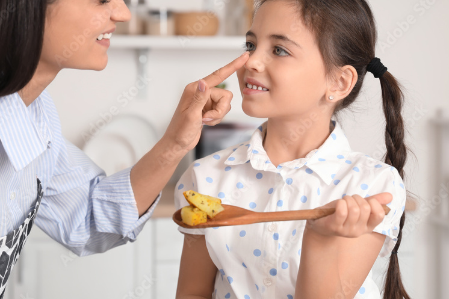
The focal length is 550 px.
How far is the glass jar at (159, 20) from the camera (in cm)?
214.5
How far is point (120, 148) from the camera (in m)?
2.217
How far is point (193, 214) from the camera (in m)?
0.773
